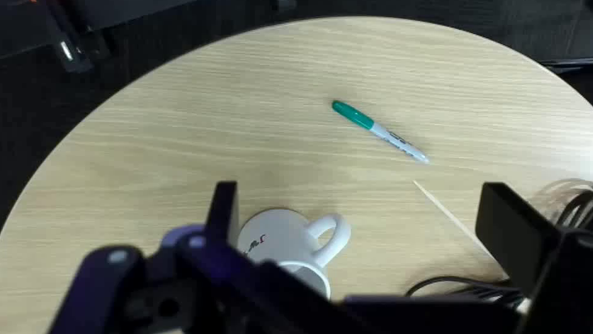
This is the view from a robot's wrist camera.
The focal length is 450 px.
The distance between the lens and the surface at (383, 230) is 22.4 inches.
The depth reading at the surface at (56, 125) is 49.3 inches.
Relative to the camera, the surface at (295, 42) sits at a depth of 18.4 inches.
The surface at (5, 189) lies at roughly 51.0 inches from the camera.
